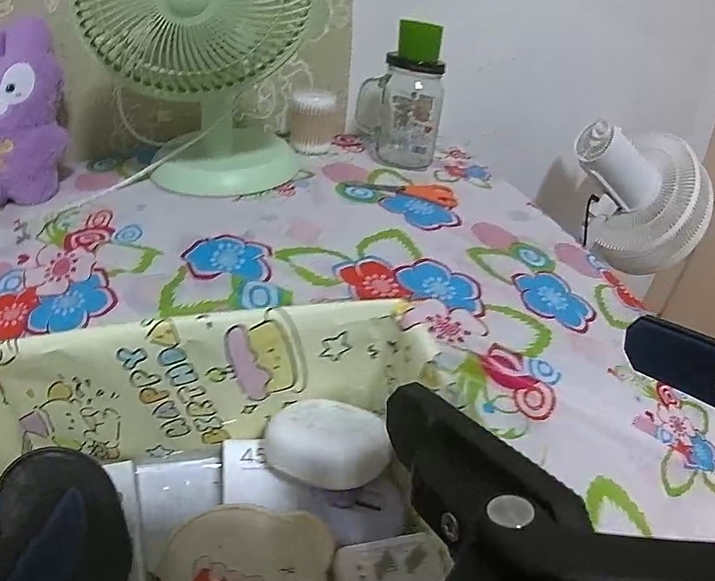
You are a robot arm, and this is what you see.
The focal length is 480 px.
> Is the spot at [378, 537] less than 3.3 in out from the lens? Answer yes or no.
No
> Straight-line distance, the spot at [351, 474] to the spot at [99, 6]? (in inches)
About 15.8 in apart.
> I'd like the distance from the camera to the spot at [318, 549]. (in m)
Estimated at 0.160 m.
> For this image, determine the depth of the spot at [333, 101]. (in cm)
Close to 57.3 cm.
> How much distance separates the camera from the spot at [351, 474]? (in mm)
Somewhere near 179 mm.
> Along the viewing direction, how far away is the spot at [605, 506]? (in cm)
24.7 cm, roughly.
